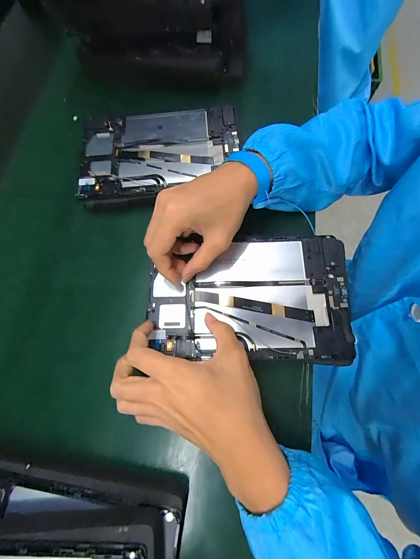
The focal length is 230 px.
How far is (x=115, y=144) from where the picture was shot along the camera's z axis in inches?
13.76

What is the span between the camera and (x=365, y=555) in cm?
17.3

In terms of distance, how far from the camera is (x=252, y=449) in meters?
0.20

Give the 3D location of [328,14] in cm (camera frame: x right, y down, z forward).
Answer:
(26.9, -60.6, 49.1)

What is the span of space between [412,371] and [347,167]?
24.0cm

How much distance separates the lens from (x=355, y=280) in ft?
1.07

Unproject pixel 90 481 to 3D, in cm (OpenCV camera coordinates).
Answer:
(-12.3, 20.8, 25.2)

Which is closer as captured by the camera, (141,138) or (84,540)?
(84,540)

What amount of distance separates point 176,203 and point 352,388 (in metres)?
0.34

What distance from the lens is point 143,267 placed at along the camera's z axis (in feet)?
1.15

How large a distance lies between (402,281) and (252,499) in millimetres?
250

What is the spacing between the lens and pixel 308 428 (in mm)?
267

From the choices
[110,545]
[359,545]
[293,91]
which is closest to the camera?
[359,545]

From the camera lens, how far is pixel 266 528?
7.27 inches

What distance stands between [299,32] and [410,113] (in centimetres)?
67.2

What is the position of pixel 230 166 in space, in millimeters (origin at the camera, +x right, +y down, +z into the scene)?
(23, -125, 247)

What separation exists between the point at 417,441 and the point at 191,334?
0.23m

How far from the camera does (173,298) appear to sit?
0.955ft

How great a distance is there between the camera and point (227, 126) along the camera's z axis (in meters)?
0.34

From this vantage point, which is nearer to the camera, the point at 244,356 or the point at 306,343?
the point at 244,356

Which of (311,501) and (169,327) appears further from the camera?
(169,327)

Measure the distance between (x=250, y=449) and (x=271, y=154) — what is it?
0.933 feet

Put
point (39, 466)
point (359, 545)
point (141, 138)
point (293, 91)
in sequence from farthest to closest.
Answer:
point (293, 91), point (141, 138), point (39, 466), point (359, 545)
